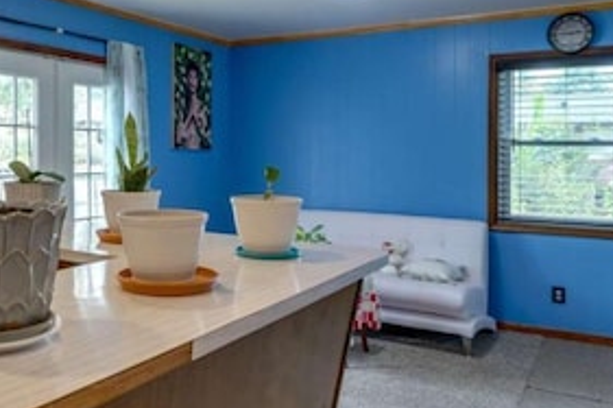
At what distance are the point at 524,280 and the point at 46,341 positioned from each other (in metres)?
4.83

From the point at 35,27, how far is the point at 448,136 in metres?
3.20

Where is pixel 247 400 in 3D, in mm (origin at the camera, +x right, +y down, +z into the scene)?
(-120, 369, 1282)

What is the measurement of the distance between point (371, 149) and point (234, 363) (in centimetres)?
451

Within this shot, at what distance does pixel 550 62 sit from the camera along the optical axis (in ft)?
16.6

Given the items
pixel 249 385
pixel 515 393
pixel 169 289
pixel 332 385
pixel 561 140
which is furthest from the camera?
pixel 561 140

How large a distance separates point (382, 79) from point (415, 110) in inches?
14.3

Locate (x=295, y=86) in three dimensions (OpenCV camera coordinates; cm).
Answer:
(-12, -105, 581)

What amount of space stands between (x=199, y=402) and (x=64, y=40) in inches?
140

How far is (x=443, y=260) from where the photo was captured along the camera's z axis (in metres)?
5.11

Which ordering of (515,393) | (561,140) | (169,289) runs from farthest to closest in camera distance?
(561,140), (515,393), (169,289)

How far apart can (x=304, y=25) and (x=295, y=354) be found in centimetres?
426

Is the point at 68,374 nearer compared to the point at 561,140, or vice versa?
the point at 68,374

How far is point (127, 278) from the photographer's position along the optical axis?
1.10 metres

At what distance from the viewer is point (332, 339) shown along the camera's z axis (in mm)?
1643

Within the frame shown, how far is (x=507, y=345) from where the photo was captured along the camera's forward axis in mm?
4943

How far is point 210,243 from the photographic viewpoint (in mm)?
1628

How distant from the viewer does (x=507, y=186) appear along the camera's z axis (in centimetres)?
528

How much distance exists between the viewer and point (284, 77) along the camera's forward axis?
5.84m

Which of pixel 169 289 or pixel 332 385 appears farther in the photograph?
pixel 332 385

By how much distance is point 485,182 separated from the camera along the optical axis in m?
5.28

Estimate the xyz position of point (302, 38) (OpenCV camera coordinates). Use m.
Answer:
(-0.06, -1.46, 5.72)

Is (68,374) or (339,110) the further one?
(339,110)
